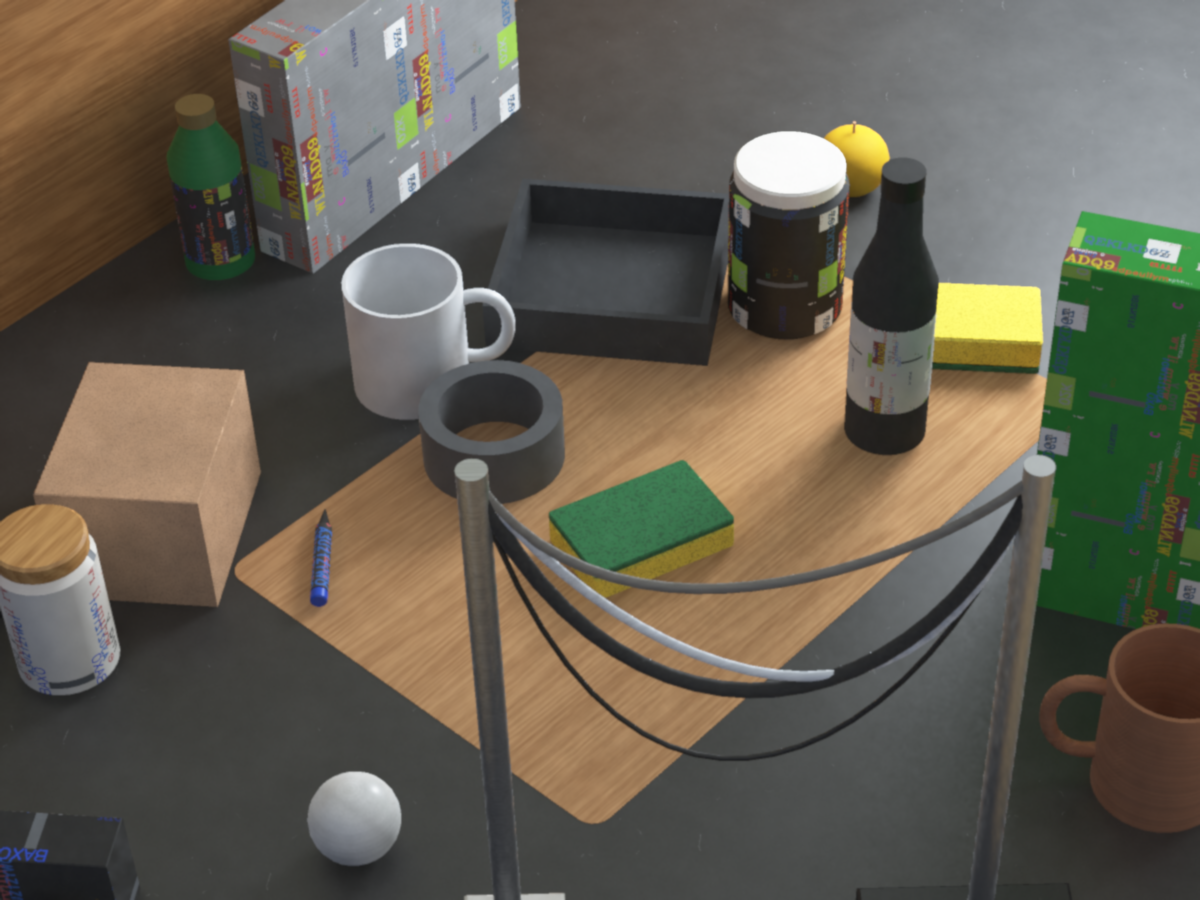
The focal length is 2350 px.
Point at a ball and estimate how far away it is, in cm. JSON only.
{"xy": [354, 818], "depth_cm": 140.8}
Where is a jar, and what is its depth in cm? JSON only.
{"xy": [55, 601], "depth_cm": 149.2}
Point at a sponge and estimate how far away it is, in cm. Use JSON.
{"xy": [643, 526], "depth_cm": 162.1}
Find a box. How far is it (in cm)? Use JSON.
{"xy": [363, 109], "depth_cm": 186.1}
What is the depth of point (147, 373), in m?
1.647
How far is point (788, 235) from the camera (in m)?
1.736
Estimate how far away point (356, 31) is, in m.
1.815
